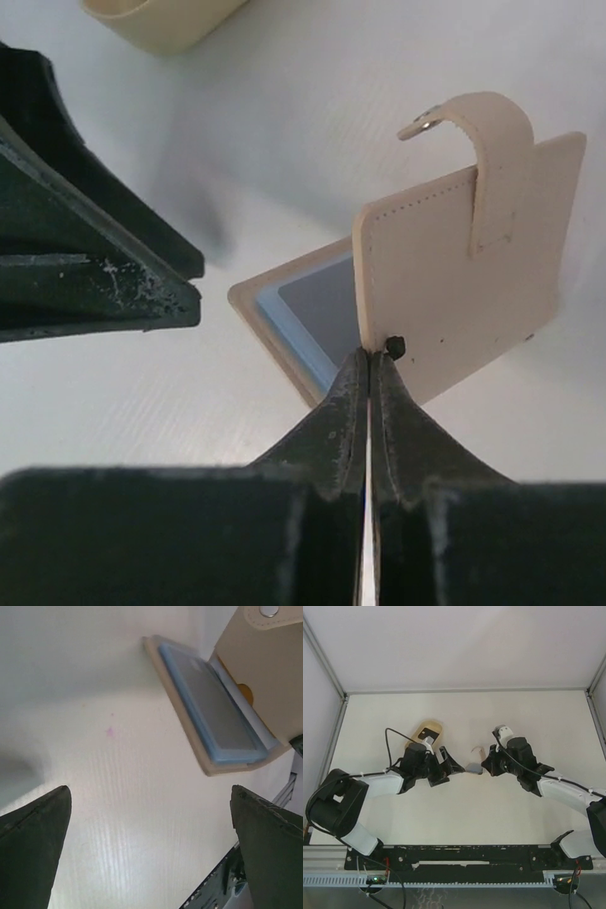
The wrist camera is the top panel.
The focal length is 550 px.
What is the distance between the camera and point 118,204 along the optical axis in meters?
0.264

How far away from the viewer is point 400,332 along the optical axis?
14.4cm

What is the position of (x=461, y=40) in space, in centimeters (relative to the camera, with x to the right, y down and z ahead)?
(7.5, -12.4, 24.9)

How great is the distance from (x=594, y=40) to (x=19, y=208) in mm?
231

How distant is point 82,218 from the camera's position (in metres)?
0.170

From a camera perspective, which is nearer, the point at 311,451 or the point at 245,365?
the point at 311,451

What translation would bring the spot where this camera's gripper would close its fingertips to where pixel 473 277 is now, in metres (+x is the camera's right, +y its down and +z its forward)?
(0.030, -0.024, 0.003)

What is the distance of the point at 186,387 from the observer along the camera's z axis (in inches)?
11.53

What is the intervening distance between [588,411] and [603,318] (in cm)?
3.8

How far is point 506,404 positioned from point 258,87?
0.680ft

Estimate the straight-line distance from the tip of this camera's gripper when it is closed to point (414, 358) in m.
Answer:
0.014

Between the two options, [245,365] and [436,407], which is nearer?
[436,407]

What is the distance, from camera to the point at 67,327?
0.568 feet

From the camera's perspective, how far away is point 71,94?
0.360m

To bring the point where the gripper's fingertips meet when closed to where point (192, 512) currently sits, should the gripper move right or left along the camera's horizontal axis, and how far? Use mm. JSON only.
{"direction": "left", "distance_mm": 25}

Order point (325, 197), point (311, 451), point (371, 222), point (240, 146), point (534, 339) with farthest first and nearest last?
point (240, 146) > point (325, 197) > point (534, 339) > point (371, 222) > point (311, 451)

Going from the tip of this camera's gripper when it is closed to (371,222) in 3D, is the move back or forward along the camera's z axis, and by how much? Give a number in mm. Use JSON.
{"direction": "back", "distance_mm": 24}

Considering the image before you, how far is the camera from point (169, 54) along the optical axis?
1.067 feet

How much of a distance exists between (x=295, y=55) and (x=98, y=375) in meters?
0.205

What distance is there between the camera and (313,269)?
20.5 centimetres

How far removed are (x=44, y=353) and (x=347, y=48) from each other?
0.803 feet

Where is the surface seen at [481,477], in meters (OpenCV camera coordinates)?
(0.024, 0.023, 0.071)

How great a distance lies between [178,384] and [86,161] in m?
0.117

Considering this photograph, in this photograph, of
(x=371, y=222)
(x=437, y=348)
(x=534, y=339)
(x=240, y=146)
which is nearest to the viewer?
(x=371, y=222)

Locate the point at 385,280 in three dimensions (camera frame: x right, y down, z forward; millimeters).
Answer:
(21, -5, 133)

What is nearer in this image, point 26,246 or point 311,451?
point 311,451

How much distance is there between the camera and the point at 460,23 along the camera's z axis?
0.250 meters
